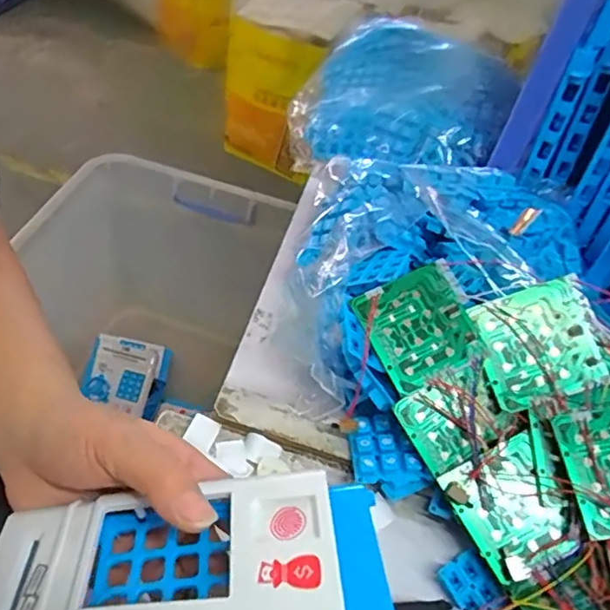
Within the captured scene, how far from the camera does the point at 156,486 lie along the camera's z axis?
0.723ft

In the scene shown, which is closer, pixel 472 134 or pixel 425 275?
pixel 425 275

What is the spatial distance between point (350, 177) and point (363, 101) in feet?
0.60

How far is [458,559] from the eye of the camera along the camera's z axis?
370 mm

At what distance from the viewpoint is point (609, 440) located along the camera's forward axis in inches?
14.59

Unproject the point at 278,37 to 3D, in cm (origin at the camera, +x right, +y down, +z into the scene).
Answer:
(-7.6, -70.2, 160.0)

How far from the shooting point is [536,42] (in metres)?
1.75

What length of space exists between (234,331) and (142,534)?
1.10 m

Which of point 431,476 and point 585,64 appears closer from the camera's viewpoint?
point 431,476

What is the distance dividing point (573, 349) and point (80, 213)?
122.0cm

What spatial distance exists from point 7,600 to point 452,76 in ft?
2.09

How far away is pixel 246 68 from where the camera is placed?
1.70 meters

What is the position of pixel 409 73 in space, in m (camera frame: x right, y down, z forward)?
(0.107, -0.244, 0.657)

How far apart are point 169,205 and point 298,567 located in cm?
126.3

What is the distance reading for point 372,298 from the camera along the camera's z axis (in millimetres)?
397

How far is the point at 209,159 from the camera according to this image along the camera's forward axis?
7.280ft

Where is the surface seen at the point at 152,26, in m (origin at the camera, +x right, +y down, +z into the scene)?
(-0.605, -1.087, 2.316)

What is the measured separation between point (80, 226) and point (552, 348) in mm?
1205

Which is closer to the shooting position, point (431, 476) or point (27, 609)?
point (27, 609)

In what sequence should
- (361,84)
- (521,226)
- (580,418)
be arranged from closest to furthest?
(580,418)
(521,226)
(361,84)

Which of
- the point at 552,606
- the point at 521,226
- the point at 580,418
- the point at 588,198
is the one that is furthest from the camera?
the point at 588,198

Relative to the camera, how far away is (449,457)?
38.0 centimetres

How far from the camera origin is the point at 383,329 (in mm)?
391
